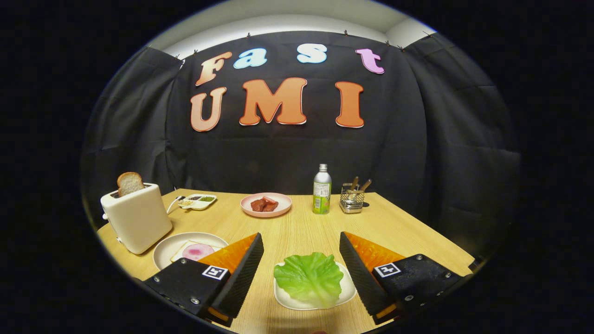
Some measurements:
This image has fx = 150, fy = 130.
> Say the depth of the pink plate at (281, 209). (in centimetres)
52.4 centimetres.
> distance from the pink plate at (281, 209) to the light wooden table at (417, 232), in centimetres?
48.1 centimetres.
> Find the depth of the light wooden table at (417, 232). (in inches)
13.3 inches.
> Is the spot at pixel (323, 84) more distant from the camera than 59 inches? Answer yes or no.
No.
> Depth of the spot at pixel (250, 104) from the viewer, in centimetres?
74.7 centimetres.
